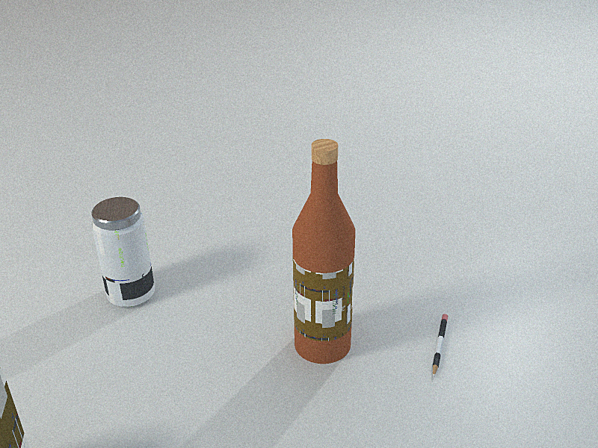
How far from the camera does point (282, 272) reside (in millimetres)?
1087

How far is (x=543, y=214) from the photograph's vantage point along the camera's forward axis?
1212mm

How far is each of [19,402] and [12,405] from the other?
0.497 ft

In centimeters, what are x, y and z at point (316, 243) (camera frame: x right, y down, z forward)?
(2.0, 2.3, 82.1)

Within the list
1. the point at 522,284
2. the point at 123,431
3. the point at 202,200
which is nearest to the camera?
the point at 123,431

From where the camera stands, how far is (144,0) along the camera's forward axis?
2269mm

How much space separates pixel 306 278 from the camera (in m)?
0.853

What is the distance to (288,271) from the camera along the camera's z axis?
108.9 centimetres

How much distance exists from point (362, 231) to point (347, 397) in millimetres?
363

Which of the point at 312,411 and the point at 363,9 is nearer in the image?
the point at 312,411

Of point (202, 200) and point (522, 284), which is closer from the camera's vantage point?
point (522, 284)

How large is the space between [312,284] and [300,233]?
68 mm

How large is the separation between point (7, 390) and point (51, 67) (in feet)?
4.126

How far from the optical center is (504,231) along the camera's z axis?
3.841 ft

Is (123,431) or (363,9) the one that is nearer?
(123,431)

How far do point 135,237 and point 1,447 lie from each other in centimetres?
34.3

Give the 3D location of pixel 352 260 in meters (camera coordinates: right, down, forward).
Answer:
(0.065, 0.044, 0.857)

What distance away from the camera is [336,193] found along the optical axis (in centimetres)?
81.5

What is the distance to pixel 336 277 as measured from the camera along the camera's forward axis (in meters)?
0.848

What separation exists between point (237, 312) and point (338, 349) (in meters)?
0.172

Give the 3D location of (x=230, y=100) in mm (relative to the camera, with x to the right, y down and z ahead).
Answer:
(-156, -283, 1619)

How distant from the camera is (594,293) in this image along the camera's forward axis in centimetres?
103.8

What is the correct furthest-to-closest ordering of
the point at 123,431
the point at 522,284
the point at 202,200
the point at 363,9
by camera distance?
the point at 363,9, the point at 202,200, the point at 522,284, the point at 123,431
